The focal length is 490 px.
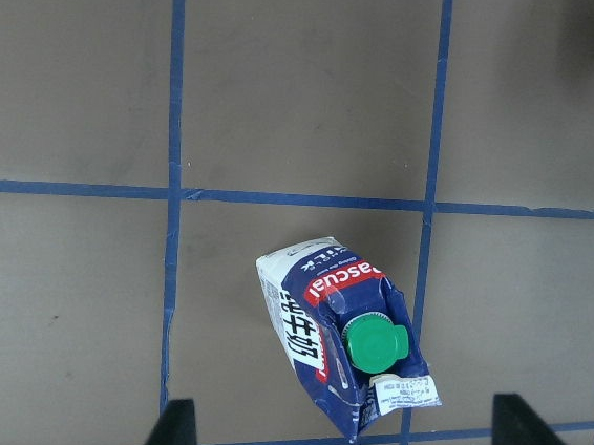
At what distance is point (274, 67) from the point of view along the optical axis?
425mm

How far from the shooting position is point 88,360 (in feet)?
1.401

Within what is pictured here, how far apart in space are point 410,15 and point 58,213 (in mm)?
351

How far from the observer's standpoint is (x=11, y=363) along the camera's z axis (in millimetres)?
415

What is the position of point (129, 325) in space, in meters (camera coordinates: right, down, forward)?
(-0.147, 0.091, 0.430)

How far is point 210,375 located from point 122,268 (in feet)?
0.416

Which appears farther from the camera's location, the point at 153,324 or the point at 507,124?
the point at 507,124

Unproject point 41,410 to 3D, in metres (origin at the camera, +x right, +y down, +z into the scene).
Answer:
(-0.223, 0.164, 0.425)

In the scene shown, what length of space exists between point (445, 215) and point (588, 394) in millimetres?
277

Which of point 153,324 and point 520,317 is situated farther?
point 520,317

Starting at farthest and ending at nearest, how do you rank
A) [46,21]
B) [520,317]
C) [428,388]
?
[520,317] > [46,21] > [428,388]

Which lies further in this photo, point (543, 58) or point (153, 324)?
point (543, 58)

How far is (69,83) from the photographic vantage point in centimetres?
39.5

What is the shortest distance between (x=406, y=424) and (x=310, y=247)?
0.823ft

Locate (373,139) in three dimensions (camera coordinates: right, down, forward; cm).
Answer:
(7.0, -7.7, 45.0)

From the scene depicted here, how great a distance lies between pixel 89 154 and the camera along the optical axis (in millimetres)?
405

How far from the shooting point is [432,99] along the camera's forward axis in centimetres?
45.6

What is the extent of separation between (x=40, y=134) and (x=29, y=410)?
9.34 inches

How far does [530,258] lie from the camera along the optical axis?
498 mm

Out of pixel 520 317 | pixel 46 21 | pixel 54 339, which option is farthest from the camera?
pixel 520 317

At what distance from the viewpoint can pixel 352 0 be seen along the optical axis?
430mm

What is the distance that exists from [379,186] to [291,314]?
0.576ft

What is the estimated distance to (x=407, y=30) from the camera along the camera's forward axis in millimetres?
443
